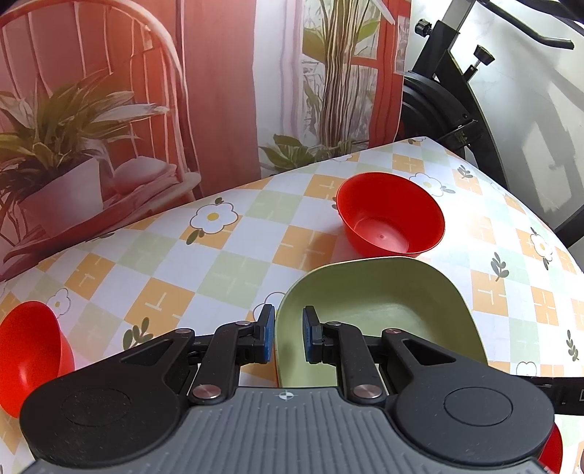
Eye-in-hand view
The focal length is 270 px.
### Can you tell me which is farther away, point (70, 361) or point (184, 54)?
point (184, 54)

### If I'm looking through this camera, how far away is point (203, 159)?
0.432 m

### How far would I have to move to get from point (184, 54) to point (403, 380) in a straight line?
0.400 m

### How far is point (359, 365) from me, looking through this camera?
0.074 m

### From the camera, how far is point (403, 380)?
0.070 m

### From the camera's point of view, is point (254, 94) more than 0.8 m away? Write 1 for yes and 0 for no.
0

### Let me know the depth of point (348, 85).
0.478 m

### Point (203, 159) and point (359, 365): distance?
0.433 m

